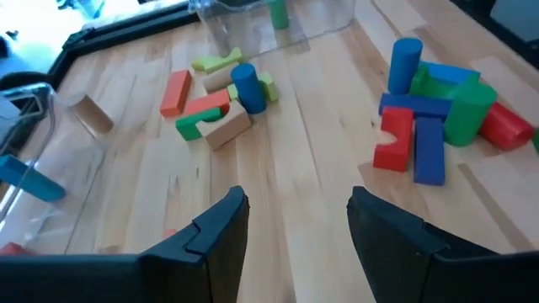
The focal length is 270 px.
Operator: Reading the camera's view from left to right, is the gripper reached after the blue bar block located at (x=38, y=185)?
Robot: yes
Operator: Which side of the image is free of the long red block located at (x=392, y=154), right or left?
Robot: left
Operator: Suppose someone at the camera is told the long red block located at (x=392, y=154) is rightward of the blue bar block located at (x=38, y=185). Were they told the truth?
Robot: yes
